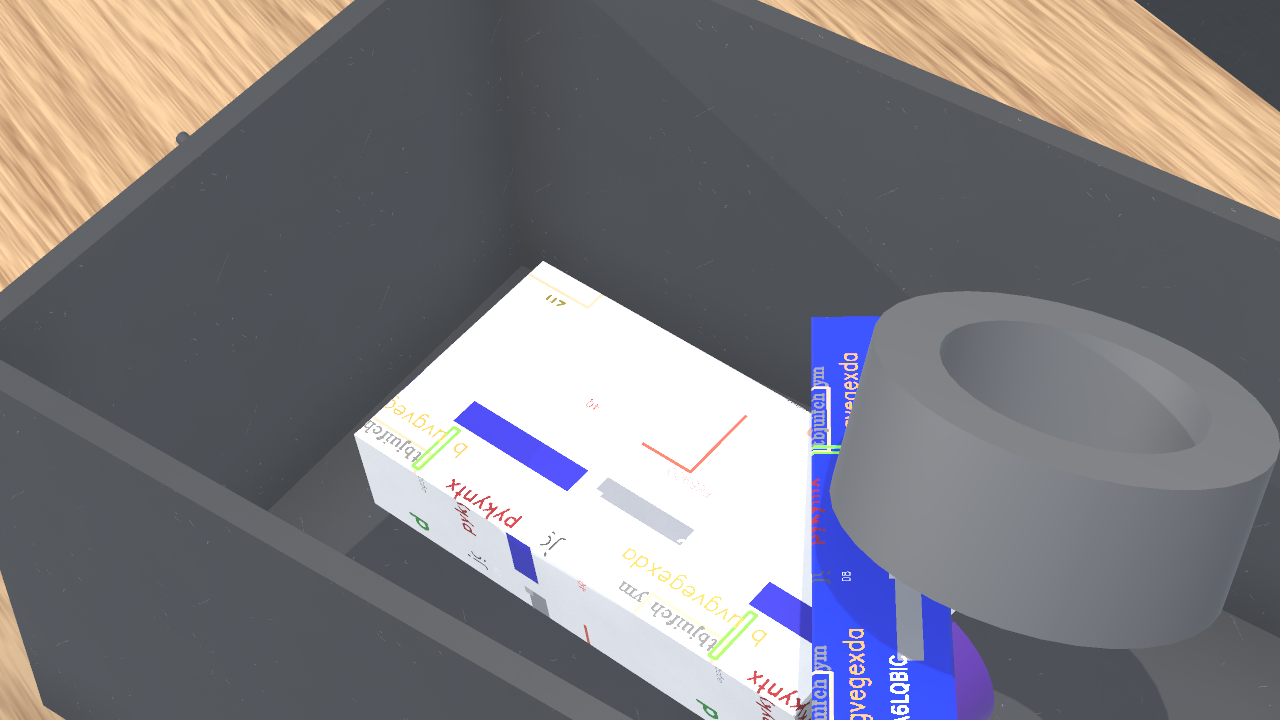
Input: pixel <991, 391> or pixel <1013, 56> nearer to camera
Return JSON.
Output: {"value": "pixel <991, 391>"}
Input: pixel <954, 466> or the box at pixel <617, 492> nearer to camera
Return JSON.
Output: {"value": "pixel <954, 466>"}
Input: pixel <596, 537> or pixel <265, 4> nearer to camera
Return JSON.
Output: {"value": "pixel <596, 537>"}
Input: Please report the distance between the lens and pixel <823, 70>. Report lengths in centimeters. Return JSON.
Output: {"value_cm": 81.9}
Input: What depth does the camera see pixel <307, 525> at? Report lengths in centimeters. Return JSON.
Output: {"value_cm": 90.1}
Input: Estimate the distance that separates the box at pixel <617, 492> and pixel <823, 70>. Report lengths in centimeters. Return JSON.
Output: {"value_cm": 15.4}
